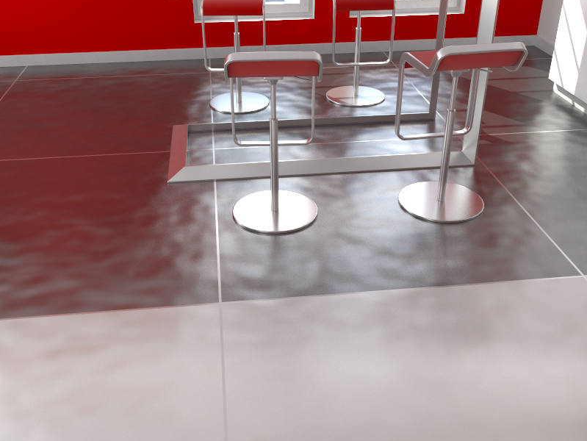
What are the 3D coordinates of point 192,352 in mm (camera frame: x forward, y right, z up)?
(2323, -357, -467)

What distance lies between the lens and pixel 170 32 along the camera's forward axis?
533cm

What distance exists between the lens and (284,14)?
5498mm

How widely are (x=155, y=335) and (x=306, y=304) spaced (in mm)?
589

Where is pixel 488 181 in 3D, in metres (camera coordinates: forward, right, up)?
(3.48, 1.04, 0.21)

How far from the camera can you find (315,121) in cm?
414

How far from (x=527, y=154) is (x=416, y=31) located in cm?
222

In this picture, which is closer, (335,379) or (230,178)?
(335,379)

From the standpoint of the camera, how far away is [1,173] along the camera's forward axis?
11.7 feet

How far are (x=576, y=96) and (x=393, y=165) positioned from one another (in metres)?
1.60

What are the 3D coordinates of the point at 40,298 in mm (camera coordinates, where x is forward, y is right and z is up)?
(2589, -1006, -311)

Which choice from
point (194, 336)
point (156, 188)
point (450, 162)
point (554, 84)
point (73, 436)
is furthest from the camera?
point (554, 84)

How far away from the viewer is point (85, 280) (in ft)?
8.85

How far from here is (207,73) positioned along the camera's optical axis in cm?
510

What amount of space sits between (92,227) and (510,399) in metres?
1.97

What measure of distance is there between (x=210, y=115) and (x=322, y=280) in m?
1.98

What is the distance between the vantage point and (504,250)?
114 inches

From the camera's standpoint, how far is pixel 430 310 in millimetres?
2532

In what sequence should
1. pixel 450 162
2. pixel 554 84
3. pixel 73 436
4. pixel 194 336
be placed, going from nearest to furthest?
pixel 73 436 → pixel 194 336 → pixel 450 162 → pixel 554 84

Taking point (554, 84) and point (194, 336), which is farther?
point (554, 84)

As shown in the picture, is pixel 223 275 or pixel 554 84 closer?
pixel 223 275

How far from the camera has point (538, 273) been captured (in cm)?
275

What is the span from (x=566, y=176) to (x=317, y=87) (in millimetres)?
1954
